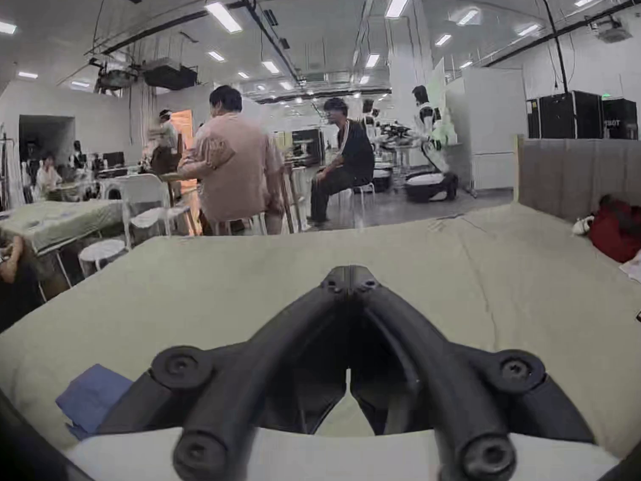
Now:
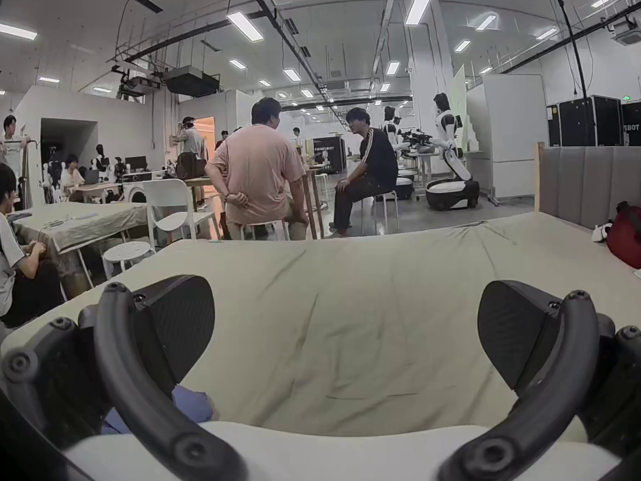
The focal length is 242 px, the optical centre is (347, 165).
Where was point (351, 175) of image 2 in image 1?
[328, 167]
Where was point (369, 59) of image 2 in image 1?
[348, 52]
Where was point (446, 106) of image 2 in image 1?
[425, 99]
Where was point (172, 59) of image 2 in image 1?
[150, 51]
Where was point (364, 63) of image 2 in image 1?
[344, 55]
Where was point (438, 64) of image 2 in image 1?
[418, 57]
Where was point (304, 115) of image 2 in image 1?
[283, 107]
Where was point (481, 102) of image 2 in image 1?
[460, 95]
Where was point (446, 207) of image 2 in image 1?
[425, 199]
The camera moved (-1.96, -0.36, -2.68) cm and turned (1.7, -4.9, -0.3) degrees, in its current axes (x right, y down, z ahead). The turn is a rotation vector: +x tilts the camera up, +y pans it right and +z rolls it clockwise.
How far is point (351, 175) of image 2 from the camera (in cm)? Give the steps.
In image 1: (328, 167)
Lens distortion: small
Without the rotation = (328, 167) rotated by (-1.7, 4.9, 0.3) degrees = (349, 174)
Disparity in x = 349 − 351 = -2 px, too small to triangulate
Depth ≈ 219.8 cm
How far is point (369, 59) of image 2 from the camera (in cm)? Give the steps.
In image 1: (348, 52)
Lens distortion: too large to triangulate
Depth ≈ 810.3 cm
